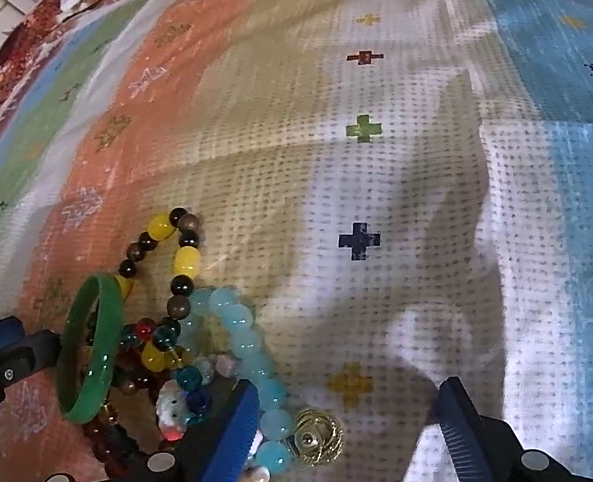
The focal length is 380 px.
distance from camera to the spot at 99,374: 129 mm.
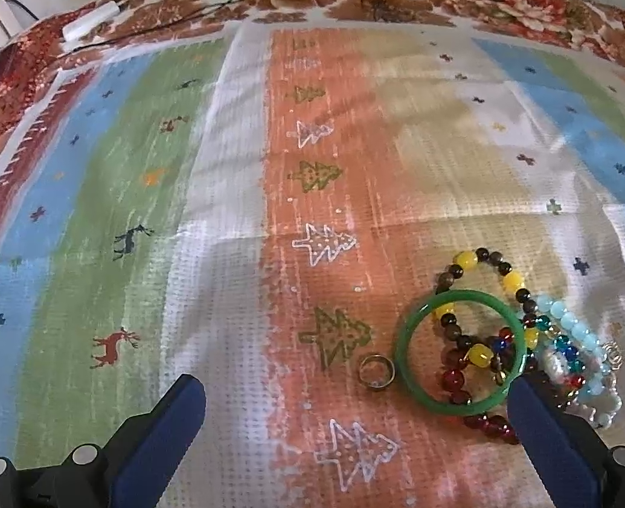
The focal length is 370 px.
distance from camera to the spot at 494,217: 255 mm.
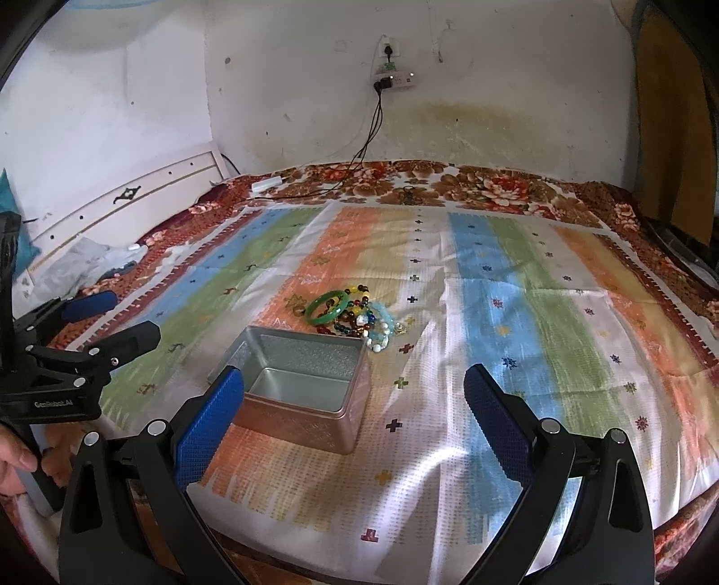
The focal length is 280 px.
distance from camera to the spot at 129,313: 438 mm.
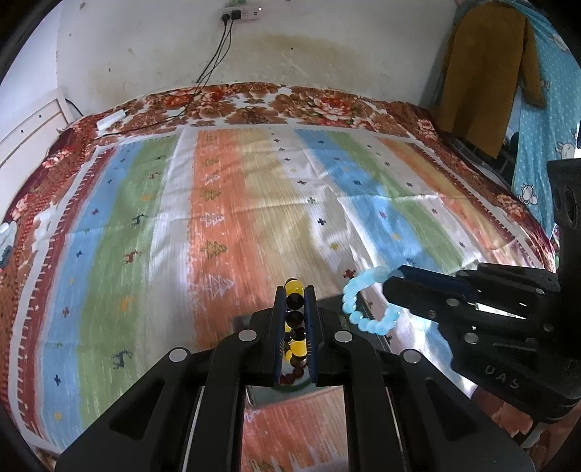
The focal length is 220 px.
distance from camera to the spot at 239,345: 72 mm.
